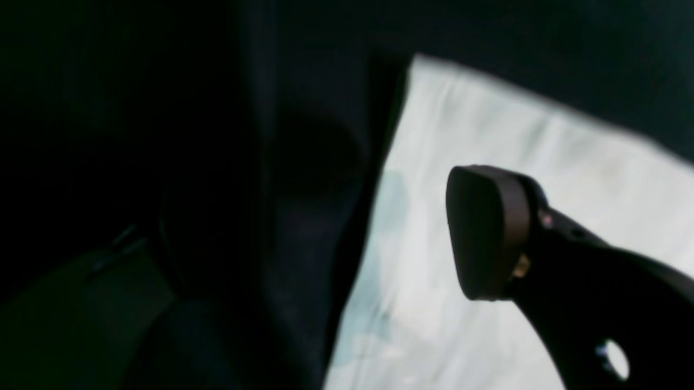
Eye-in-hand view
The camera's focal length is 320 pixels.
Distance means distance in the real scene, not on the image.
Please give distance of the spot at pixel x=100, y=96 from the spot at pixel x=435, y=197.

Approximately 16 centimetres

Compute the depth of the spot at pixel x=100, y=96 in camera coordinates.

Approximately 14 centimetres

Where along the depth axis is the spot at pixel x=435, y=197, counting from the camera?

Approximately 16 centimetres

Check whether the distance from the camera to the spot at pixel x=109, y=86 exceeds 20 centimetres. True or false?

False

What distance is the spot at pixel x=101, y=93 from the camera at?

Approximately 14 centimetres

